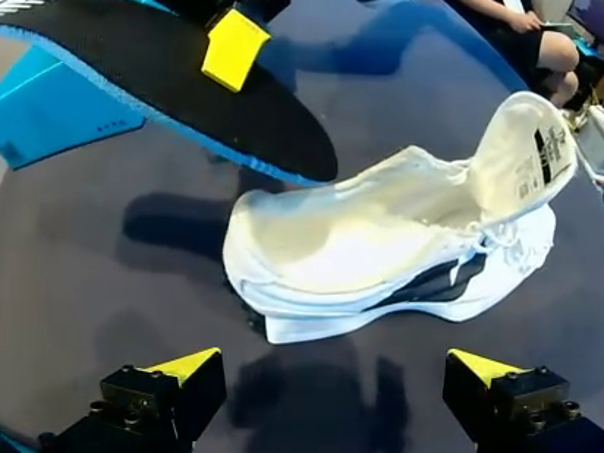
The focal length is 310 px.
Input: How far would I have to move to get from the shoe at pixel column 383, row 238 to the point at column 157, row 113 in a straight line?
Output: approximately 19.5 centimetres
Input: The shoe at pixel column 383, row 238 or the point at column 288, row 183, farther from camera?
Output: the point at column 288, row 183
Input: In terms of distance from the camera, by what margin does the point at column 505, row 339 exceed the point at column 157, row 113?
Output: approximately 13.4 centimetres
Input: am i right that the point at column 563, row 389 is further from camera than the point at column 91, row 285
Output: no
